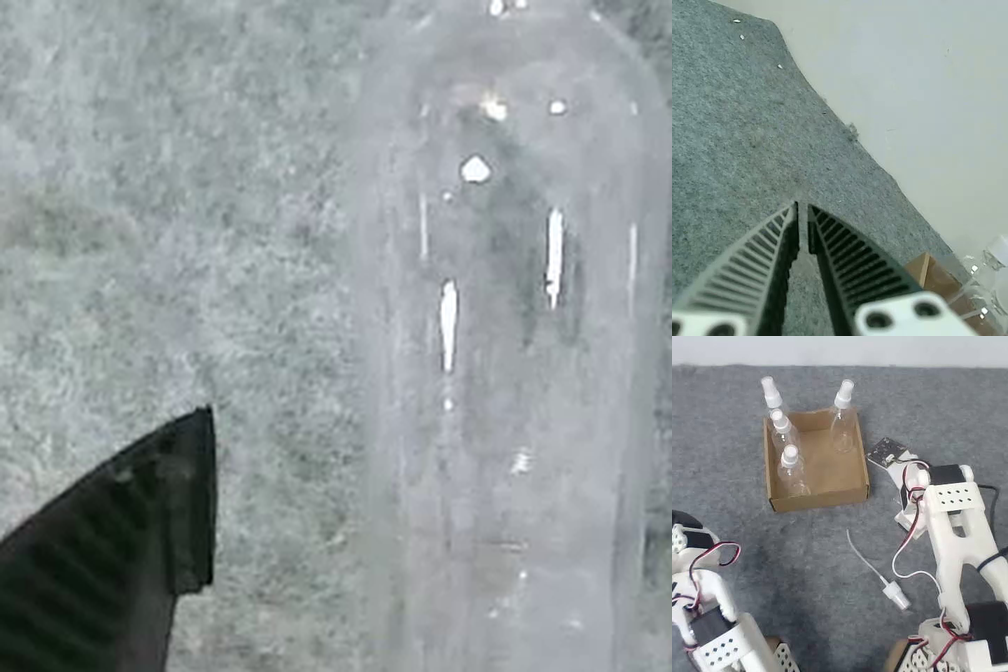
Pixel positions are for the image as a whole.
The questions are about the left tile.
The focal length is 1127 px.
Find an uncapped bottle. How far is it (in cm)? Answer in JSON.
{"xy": [518, 322], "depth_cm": 18.9}
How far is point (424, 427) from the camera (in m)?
0.195
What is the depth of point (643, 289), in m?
0.188
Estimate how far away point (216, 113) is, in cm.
17.5
